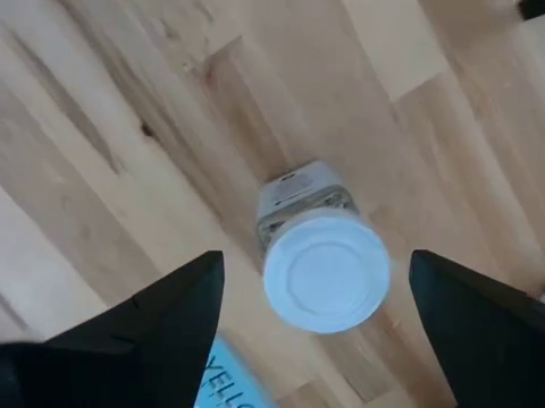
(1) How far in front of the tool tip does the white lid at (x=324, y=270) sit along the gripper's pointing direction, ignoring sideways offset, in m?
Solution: 0.016 m
